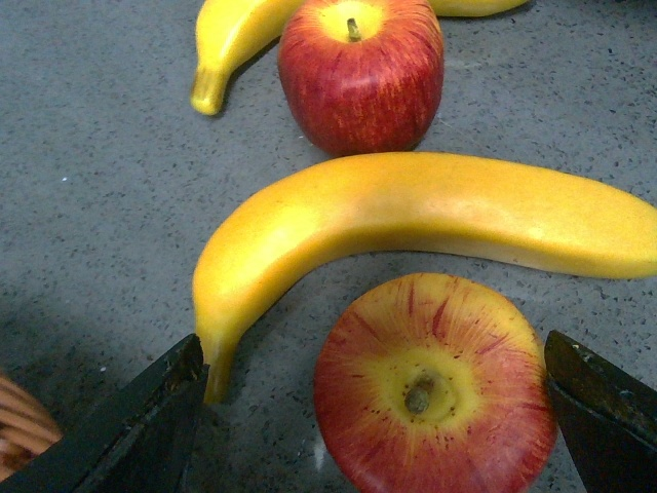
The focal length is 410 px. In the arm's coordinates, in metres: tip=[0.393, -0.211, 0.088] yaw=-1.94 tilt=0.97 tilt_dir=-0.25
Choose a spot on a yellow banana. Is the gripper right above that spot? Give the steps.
Yellow banana: pixel (411, 221)
Going straight down, the gripper lands at: (367, 348)
Gap right in the image ≈ 0.016 m
Gap up in the image ≈ 0.050 m
Image right, in the arm's axes = (cos(yaw), sin(yaw)) = (cos(-1.94), sin(-1.94)) = (-0.361, -0.933)
Image up, in the arm's axes = (-sin(yaw), cos(yaw)) = (0.933, -0.361)
Move = gap right × image right + gap up × image up = 0.016 × (-0.361, -0.933) + 0.050 × (0.933, -0.361) = (0.041, -0.033) m
Goal = tip + move = (0.393, -0.211) + (0.041, -0.033) = (0.434, -0.244) m
Length of the move = √(0.041² + (-0.033)²) = 0.053 m
Lined up (within 0.02 m)? 0.053 ≥ 0.02, so no
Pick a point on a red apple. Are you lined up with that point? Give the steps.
Red apple: pixel (437, 384)
Going straight down, the gripper lands at: (367, 348)
Gap right in the image ≈ 0.018 m
Gap up in the image ≈ -0.009 m
Image right, in the arm's axes = (cos(yaw), sin(yaw)) = (cos(-1.94), sin(-1.94)) = (-0.361, -0.933)
Image up, in the arm's axes = (-sin(yaw), cos(yaw)) = (0.933, -0.361)
Move = gap right × image right + gap up × image up = 0.018 × (-0.361, -0.933) + (-0.009) × (0.933, -0.361) = (-0.015, -0.014) m
Goal = tip + move = (0.393, -0.211) + (-0.015, -0.014) = (0.378, -0.225) m
Length of the move = √((-0.015)² + (-0.014)²) = 0.021 m
Lined up (within 0.02 m)? 0.021 ≥ 0.02, so no
